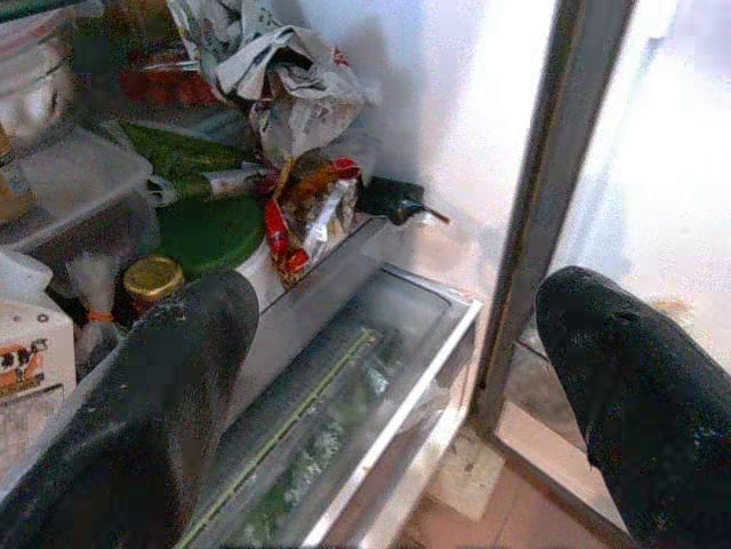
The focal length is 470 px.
Tell me the distance between the camera and the fridge drawer seen at (x=367, y=402).
(A) 10 in
(B) 19 in
Answer: B
Tell me the distance between the camera and pixel (x=651, y=257).
(A) 28 in
(B) 15 in
(C) 54 in
(D) 8 in
Answer: B
If I'm looking through this camera, how far away is pixel (x=515, y=180)?
(A) 8 in
(B) 16 in
Answer: B
For pixel (x=304, y=326) and pixel (x=122, y=176), whose distance to the camera is larger?
(A) pixel (x=304, y=326)
(B) pixel (x=122, y=176)
Answer: A
Who's farther from the camera here, pixel (x=441, y=246) or pixel (x=312, y=484)?
(A) pixel (x=441, y=246)
(B) pixel (x=312, y=484)
Answer: A
Depth to pixel (x=436, y=368), please.
(A) 32 in
(B) 20 in
Answer: B
